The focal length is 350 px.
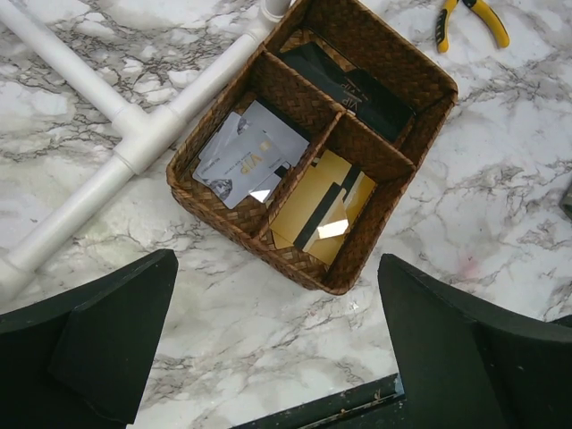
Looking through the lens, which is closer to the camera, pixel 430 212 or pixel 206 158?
pixel 206 158

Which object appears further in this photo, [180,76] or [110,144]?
[180,76]

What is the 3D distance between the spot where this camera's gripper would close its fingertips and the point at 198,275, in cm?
23.0

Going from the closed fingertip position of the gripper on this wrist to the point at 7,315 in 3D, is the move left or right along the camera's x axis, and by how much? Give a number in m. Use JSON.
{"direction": "left", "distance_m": 0.058}

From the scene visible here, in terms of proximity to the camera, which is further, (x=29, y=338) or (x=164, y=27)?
(x=164, y=27)

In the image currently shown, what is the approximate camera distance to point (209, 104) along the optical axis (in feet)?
1.206

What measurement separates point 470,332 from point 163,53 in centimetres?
40.1

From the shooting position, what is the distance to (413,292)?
0.107 meters

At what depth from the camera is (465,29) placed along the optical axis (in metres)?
0.480

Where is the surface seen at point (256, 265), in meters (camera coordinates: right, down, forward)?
(-0.034, 0.050, 0.375)

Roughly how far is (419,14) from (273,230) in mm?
354

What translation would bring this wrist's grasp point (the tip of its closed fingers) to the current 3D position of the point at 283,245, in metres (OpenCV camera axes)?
(0.001, 0.010, 0.229)

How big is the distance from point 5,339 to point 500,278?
0.511m

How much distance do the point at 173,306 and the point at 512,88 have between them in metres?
0.529

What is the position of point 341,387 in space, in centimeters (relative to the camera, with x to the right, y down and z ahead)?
(5.9, 18.6, 38.4)

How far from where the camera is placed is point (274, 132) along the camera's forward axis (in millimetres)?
390

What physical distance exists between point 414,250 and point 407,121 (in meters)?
0.159

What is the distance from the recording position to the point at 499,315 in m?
0.083

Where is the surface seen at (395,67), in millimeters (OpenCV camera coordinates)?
(121, -171, 393)

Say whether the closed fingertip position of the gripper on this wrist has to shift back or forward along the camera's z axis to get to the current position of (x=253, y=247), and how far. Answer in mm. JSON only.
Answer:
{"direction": "forward", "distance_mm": 152}

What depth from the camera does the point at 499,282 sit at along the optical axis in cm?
44.9

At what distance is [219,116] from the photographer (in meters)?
0.347

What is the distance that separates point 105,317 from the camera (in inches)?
3.70

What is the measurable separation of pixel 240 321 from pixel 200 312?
0.139 ft

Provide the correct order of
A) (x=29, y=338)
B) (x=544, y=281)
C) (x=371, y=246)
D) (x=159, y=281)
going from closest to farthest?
(x=29, y=338), (x=159, y=281), (x=371, y=246), (x=544, y=281)

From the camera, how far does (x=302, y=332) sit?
1.245ft

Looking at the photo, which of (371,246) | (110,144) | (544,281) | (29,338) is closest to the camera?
(29,338)
